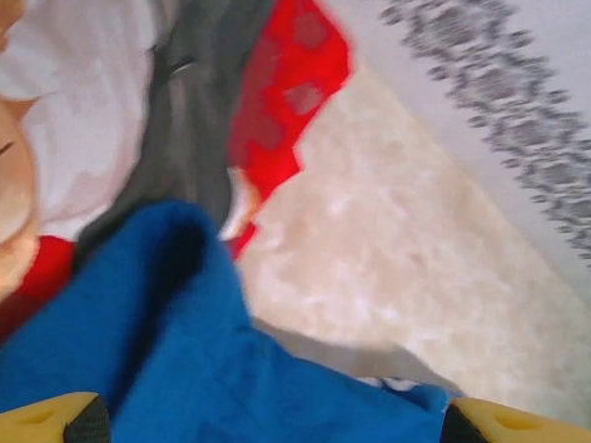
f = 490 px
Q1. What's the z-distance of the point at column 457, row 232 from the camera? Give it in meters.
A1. 0.438 meters.

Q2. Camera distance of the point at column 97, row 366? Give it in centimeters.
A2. 15.3 centimeters.

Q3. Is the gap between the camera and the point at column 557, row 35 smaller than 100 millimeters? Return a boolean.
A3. False

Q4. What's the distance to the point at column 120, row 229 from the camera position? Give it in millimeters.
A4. 166 millimeters.

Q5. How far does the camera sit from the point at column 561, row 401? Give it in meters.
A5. 0.541 meters.

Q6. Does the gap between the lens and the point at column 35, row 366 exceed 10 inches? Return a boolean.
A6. False

